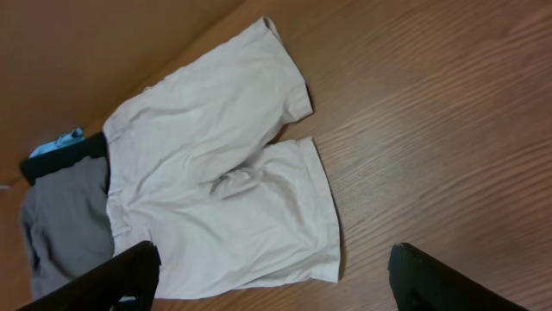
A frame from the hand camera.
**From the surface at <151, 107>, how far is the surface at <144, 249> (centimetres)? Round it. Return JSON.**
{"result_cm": 69}

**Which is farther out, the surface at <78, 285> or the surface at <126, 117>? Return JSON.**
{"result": "surface at <126, 117>"}

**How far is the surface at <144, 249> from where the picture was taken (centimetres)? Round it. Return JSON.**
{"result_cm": 9}

